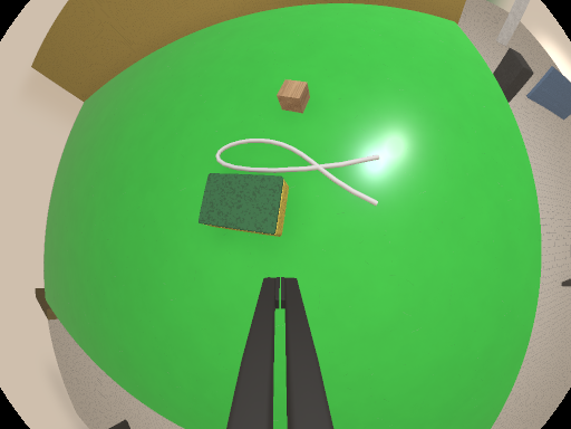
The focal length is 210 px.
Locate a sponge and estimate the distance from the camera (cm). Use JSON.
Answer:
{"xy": [244, 202], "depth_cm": 22.8}

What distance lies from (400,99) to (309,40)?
21.9 centimetres

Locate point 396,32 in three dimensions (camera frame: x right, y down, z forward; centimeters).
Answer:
(23.3, -38.1, 27.2)

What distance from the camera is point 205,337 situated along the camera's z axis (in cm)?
24.3

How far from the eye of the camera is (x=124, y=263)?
30.1 centimetres

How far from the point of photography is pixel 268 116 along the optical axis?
11.21 inches

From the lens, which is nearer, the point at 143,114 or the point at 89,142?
the point at 143,114

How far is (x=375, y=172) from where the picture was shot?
23.7 cm

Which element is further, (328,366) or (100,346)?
(100,346)

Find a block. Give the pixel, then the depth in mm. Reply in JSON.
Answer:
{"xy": [293, 95], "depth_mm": 244}

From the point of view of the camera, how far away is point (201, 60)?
0.363 m

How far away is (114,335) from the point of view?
0.931ft

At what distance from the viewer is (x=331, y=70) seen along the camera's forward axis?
28.0cm

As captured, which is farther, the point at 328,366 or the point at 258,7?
the point at 258,7

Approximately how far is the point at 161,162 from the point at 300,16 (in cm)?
45.8

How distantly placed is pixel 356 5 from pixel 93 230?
0.862 meters

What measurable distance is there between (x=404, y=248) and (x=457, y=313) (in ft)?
0.405

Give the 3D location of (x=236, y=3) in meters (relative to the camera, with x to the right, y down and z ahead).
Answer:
(-0.130, -0.562, 0.339)

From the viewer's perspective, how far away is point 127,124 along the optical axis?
38.3 cm
